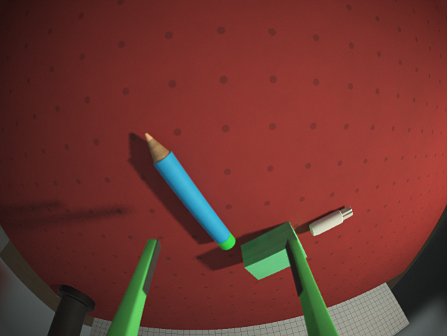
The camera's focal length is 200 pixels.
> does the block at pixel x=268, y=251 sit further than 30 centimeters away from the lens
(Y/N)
N
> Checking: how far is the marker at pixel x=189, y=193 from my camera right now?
15.5 centimeters
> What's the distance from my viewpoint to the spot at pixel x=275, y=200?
18.5 centimeters
